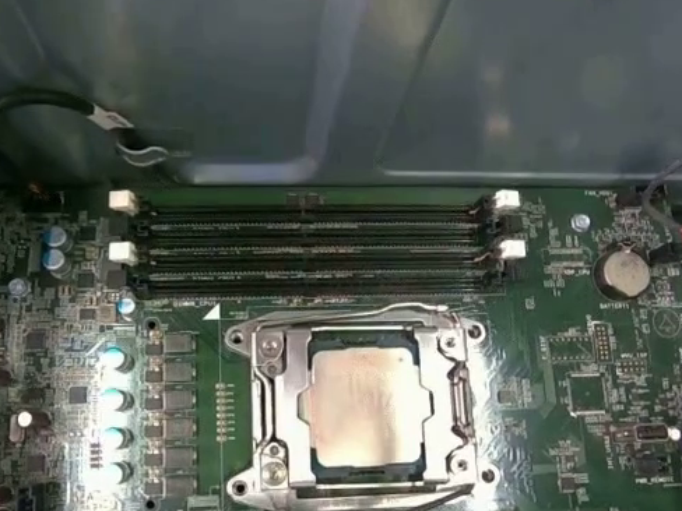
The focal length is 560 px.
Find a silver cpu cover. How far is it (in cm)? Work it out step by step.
Location: (351, 412)
Edges: (253, 410), (470, 406)
Span in pixels = √((470 − 253)² + (410 − 406)²) = 217 px
Real span ≈ 8.2 cm
Depth = focal length × real span / span in pixels = 560 × 8.2 / 217 = 21.2 cm
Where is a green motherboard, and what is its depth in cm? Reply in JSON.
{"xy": [587, 409], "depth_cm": 22.0}
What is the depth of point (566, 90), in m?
0.173
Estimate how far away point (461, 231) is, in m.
0.225
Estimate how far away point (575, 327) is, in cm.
22.6
